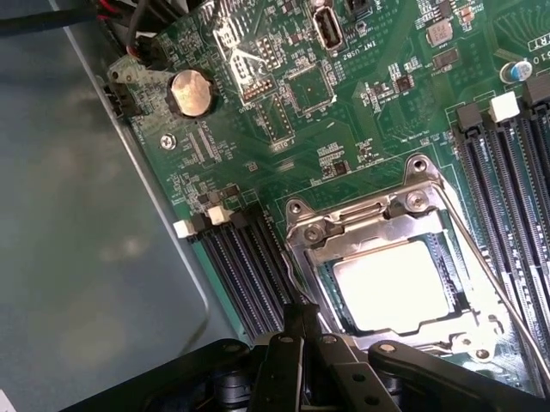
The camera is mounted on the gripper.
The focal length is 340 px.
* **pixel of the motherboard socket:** (365, 218)
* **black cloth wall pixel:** Not in frame
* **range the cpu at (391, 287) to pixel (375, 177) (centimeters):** 5.0
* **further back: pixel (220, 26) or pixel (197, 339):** pixel (197, 339)
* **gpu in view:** NO
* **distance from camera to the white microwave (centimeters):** Not visible
